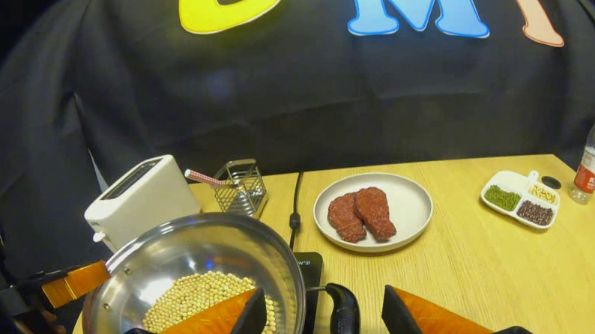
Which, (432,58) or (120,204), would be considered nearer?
(120,204)

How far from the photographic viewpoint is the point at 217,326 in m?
0.088

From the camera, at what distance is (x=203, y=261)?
27.0 cm

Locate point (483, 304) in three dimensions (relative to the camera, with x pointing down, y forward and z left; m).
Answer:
(0.187, 0.183, -0.227)

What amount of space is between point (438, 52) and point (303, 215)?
0.512 metres

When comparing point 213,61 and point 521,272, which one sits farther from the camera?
point 213,61

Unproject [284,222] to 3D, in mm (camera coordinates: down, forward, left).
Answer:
(114, 428, 25)

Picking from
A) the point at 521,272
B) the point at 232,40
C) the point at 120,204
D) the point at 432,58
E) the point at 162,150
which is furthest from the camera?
the point at 162,150

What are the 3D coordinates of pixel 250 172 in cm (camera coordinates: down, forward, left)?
(1.1, 45.1, 8.9)

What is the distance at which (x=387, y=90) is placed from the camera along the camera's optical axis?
0.509 metres

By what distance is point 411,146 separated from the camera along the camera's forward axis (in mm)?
560

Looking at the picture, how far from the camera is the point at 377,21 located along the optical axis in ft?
1.406

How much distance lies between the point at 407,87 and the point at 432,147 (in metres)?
0.189

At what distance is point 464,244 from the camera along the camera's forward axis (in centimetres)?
28.6

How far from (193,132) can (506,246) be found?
2.500 ft

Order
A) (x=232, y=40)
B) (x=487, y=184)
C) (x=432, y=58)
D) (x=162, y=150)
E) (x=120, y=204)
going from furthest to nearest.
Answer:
1. (x=162, y=150)
2. (x=232, y=40)
3. (x=432, y=58)
4. (x=487, y=184)
5. (x=120, y=204)

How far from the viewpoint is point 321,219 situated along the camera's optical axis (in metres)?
0.393

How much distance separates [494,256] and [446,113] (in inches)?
15.82

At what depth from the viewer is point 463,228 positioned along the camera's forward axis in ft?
1.038

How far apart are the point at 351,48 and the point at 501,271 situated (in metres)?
0.561

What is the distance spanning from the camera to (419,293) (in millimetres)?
238

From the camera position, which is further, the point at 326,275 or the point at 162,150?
the point at 162,150

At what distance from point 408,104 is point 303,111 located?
25.0 cm
